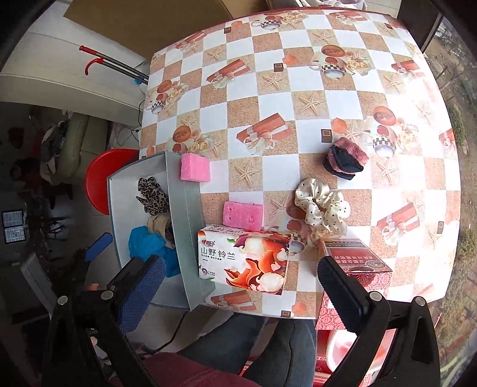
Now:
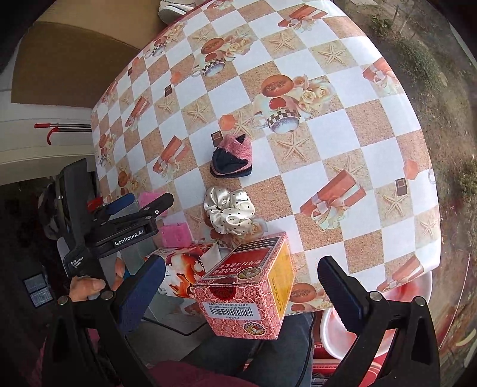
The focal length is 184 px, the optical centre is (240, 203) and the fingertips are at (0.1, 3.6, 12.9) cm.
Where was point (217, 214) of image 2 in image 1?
[315, 206]
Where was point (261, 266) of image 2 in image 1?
[381, 260]
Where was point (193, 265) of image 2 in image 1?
[276, 253]
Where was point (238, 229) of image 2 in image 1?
[334, 226]
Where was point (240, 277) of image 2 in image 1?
[373, 267]
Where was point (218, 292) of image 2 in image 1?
[357, 279]
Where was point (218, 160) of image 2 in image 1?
[340, 157]
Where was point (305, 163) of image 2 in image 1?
[390, 187]
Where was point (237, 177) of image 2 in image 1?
[340, 178]
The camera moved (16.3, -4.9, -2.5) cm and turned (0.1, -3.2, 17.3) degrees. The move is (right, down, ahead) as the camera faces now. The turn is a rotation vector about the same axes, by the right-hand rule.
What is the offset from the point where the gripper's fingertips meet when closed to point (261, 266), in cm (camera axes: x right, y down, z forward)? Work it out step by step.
Same point in image 1: (381, 260)
Lens distortion: too large to triangulate
Depth by eye ≈ 17.9 cm
Right of the camera ≈ 2.1 cm
Down from the camera ≈ 6.4 cm
Offset = (right, down, depth) − fingertips = (2.1, 6.4, 17.9) − (0.1, 3.6, 12.9) = (2.0, 2.8, 5.0) cm
Between the fingers? no
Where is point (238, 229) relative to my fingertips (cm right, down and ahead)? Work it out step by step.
Same point in image 1: (334, 226)
Lens distortion: too large to triangulate
Depth by eye ≈ 26.5 cm
Right of the camera = (x − centre x) × depth ÷ focal length = (238 − 240) × 26.5 ÷ 184 = -0.3 cm
Down from the camera = (y − centre y) × depth ÷ focal length = (229 − 203) × 26.5 ÷ 184 = 3.7 cm
Offset = (right, down, depth) − fingertips = (-0.3, 3.7, 26.5) − (0.1, 3.6, 12.9) = (-0.4, 0.1, 13.6) cm
Between the fingers? no
